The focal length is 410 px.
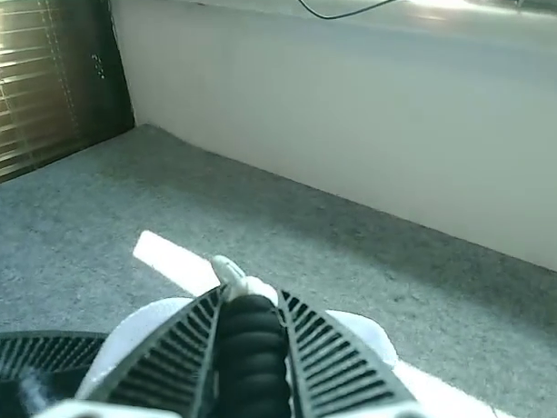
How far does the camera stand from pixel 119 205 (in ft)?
2.10

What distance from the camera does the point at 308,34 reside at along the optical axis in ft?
1.95

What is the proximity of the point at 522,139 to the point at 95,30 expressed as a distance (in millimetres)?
753

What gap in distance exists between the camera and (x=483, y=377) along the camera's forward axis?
367 mm

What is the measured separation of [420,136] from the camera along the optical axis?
0.56 m

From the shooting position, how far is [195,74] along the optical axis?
30.51 inches

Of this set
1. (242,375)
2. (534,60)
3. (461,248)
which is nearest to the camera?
(242,375)

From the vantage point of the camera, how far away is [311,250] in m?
0.53

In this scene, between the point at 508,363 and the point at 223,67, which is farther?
the point at 223,67

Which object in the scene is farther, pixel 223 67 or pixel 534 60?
pixel 223 67

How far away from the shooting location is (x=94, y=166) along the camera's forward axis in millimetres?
764

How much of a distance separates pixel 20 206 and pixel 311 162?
469 mm

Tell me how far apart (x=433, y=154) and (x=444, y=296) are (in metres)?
0.21

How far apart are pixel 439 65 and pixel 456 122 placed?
7.4 centimetres

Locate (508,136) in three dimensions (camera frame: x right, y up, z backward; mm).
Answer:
(279, 88, -493)

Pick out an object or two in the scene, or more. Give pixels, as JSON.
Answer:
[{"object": "white pouch", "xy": [355, 332]}]

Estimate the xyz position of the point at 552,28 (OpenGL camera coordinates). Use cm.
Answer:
(25.2, 16.6, -37.1)

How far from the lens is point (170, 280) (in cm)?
49.3
